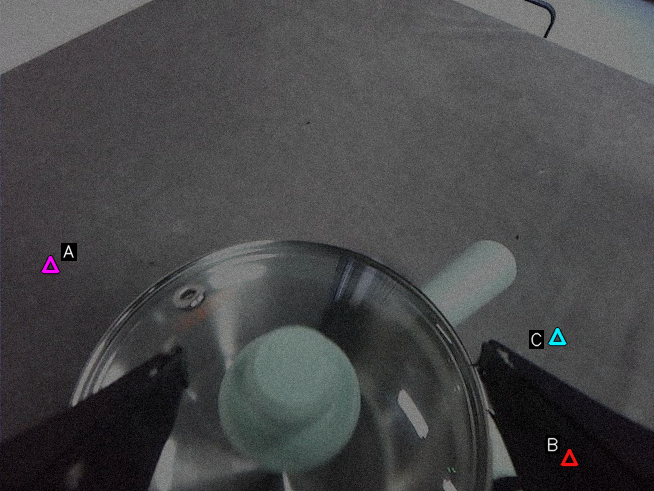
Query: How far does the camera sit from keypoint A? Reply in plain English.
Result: The picture puts keypoint A at a depth of 36.5 centimeters.
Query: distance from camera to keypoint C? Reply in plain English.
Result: From the viewpoint of this photo, keypoint C is 38.1 centimeters away.
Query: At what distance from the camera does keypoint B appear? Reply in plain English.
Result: From the lens, keypoint B is about 8.3 centimeters away.
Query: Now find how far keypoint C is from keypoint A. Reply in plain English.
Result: Between keypoint A and keypoint C, the distance is 40.9 centimeters.
